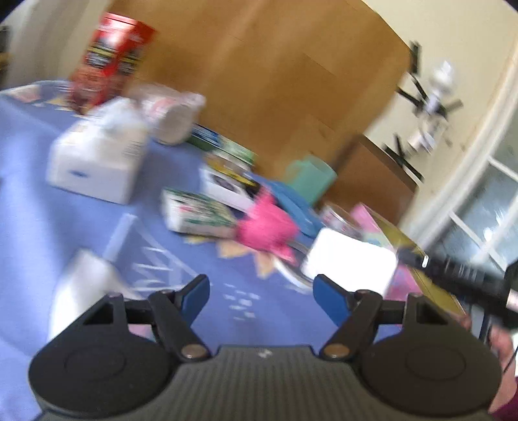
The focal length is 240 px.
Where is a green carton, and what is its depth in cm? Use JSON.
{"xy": [194, 212], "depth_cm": 22.3}
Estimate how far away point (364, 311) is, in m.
0.080
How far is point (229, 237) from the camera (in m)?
0.259
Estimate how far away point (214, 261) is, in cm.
21.7
